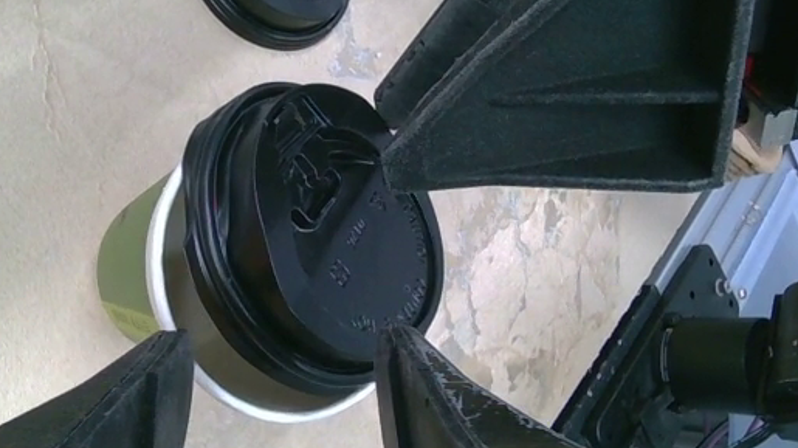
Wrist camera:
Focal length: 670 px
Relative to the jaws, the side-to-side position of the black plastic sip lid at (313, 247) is 6 mm right.
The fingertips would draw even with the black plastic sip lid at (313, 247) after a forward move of 35 mm.
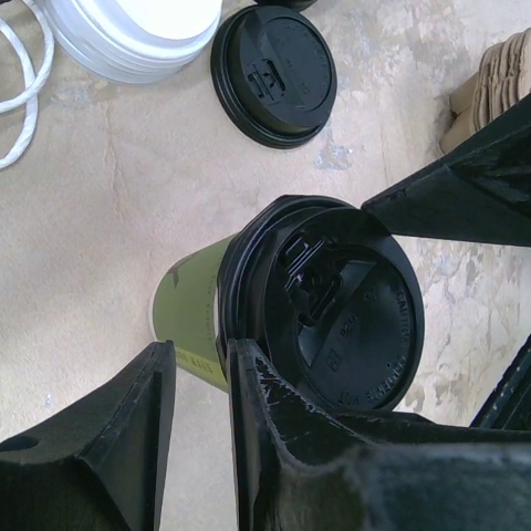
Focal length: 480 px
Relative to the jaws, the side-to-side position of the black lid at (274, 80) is 36 mm right.
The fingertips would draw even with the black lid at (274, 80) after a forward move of 201 mm.
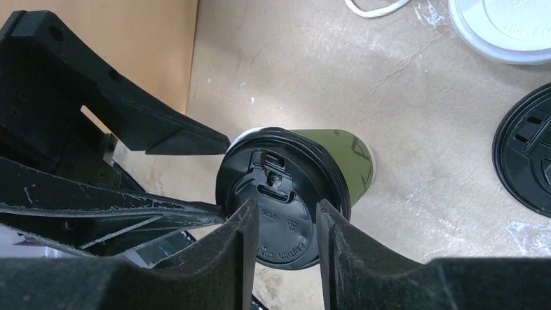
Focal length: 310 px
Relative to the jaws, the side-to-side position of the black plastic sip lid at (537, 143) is 151 mm right.
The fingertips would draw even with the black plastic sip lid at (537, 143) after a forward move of 46 mm.
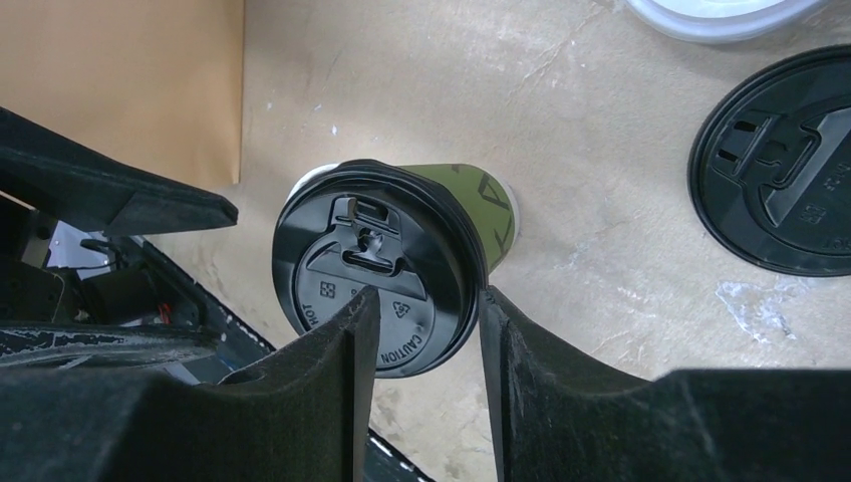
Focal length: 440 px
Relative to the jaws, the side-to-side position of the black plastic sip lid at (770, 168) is 135 mm right.
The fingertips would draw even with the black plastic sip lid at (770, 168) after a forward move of 50 mm.
